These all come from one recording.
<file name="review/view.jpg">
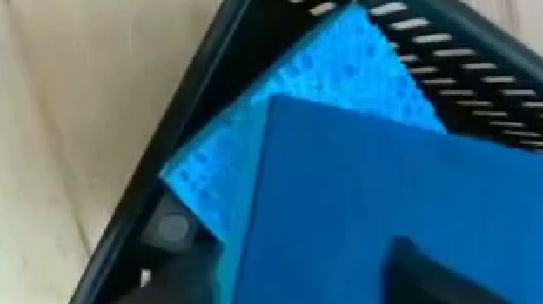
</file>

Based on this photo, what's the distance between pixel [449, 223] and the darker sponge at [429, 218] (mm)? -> Close to 5 millimetres.
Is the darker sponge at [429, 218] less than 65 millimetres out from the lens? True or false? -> false
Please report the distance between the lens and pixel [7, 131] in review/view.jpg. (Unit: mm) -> 171 millimetres.
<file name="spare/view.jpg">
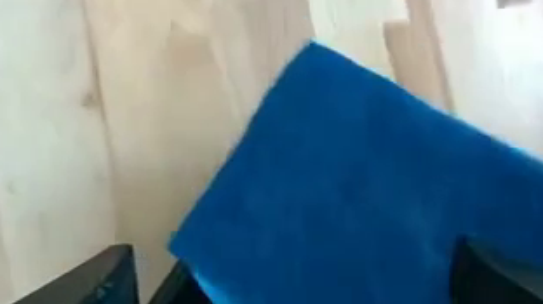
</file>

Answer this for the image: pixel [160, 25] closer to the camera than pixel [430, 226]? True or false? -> false
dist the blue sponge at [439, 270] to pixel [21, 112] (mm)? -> They're about 175 millimetres apart.
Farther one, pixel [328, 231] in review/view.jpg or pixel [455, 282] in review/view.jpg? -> Pixel [328, 231] in review/view.jpg is farther.
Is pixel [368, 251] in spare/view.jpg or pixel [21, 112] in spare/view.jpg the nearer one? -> Pixel [368, 251] in spare/view.jpg is closest.
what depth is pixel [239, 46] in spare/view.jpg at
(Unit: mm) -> About 237 millimetres.
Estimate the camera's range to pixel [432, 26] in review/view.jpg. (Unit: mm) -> Roughly 137 millimetres from the viewpoint.
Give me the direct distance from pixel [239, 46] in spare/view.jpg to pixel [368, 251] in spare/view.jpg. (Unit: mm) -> I get 149 millimetres.
